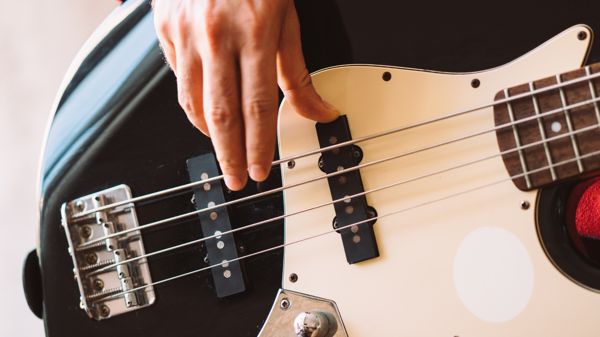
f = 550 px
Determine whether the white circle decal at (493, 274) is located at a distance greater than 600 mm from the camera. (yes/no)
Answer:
No.
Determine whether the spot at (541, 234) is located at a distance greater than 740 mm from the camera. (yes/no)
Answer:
No.
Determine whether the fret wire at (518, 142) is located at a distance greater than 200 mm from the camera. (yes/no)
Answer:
Yes.
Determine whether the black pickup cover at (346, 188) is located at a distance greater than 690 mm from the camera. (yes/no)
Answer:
No.
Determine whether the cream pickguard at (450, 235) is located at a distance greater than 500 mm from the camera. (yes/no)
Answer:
No.
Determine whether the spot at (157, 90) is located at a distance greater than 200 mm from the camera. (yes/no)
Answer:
Yes.
